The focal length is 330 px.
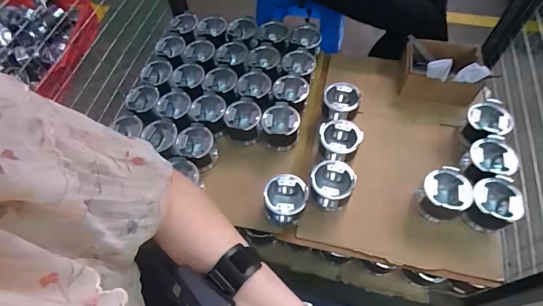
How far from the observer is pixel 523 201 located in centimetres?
73.0

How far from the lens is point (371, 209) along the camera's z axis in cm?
90.3

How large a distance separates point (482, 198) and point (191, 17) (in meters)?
0.97

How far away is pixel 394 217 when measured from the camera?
2.846 ft

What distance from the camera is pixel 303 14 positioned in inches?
53.51

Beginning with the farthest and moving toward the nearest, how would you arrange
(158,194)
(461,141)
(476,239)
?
(461,141)
(476,239)
(158,194)

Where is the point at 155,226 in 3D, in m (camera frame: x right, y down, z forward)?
(-0.115, 0.073, 0.328)

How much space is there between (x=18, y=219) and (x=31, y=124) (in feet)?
0.20

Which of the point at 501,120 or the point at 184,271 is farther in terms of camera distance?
the point at 501,120

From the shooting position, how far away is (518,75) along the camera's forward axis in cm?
92.0

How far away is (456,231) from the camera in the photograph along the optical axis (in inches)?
33.16

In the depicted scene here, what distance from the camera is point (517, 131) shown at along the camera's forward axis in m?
0.85

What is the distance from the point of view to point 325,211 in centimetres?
83.2

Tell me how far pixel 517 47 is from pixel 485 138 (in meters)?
0.31

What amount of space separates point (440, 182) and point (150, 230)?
69.9 cm

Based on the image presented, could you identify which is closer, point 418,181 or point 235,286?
point 235,286

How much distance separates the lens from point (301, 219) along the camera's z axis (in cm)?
82.0

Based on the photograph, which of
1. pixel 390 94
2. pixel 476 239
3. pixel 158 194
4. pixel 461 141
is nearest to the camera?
pixel 158 194

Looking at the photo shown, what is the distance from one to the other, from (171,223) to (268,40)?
30.78 inches

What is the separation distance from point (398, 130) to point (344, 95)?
0.711 ft

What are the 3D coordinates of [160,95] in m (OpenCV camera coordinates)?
(-0.319, -0.164, 0.944)

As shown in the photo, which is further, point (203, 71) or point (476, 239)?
point (203, 71)

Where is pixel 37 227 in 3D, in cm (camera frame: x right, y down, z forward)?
(-15.8, 5.0, 22.0)
